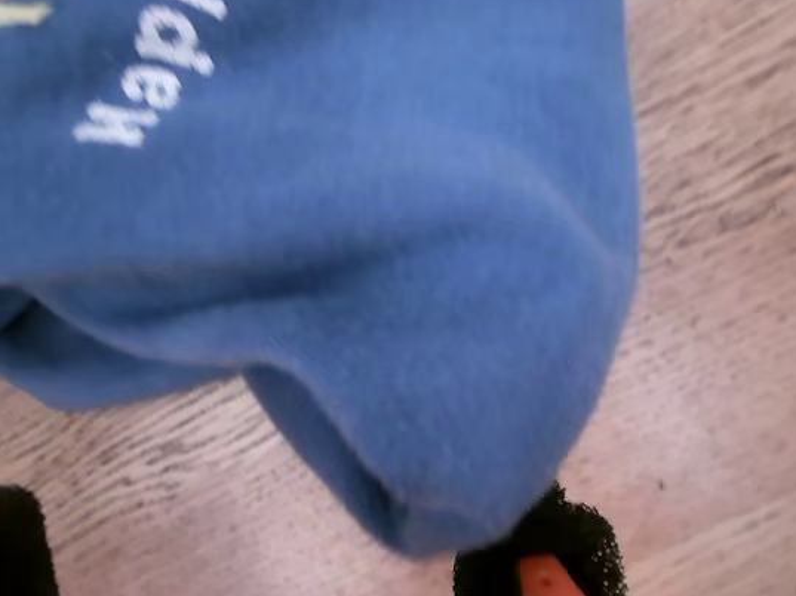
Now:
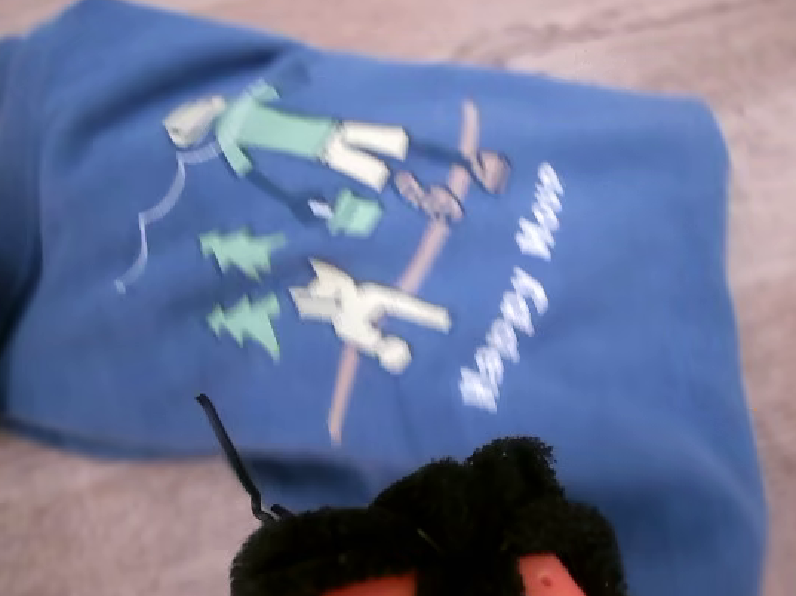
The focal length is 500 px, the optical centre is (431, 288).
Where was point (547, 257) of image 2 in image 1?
moved
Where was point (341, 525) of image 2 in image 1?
on the gripper
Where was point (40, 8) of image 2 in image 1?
out of view
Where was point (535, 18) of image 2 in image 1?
out of view
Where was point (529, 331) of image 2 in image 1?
moved
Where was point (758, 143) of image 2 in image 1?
out of view
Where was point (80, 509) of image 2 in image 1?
out of view
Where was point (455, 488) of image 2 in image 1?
on the gripper
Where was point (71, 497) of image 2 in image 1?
out of view
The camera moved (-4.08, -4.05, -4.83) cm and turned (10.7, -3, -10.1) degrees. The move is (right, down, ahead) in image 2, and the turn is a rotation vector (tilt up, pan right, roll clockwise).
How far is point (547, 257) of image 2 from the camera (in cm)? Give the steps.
Match in image 1: it moved, so can't triangulate
Depth by eye ~ 18.2 cm
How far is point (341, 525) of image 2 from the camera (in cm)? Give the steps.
Match in image 1: it moves with the camera, so can't triangulate
Depth by eye ~ 8.3 cm
